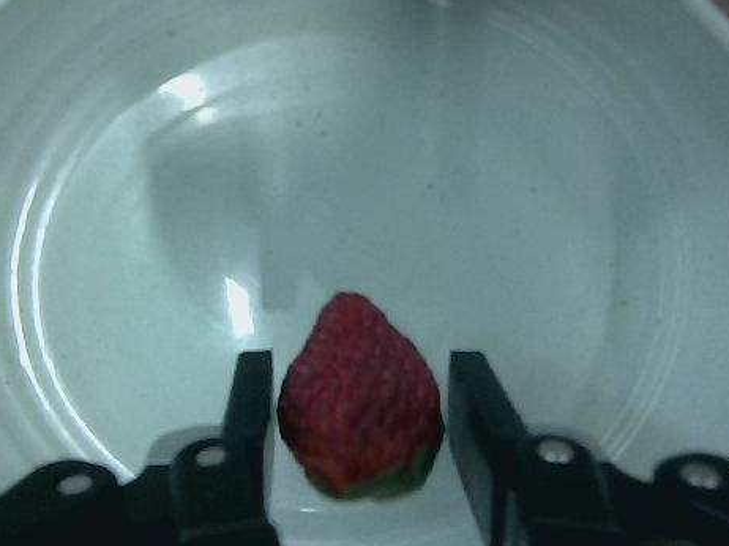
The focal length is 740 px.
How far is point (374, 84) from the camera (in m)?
0.144
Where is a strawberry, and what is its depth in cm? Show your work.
Position in the image: (358, 415)
Opposite edges: (301, 351), (425, 475)
Apparent size = sqrt((425 - 301)^2 + (475 - 351)^2) = 175 px
Actual size: about 3.3 cm
Depth = focal length * actual size / apparent size = 740 * 3.3 / 175 = 14.0 cm
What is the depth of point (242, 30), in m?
0.138
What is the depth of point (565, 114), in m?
0.145
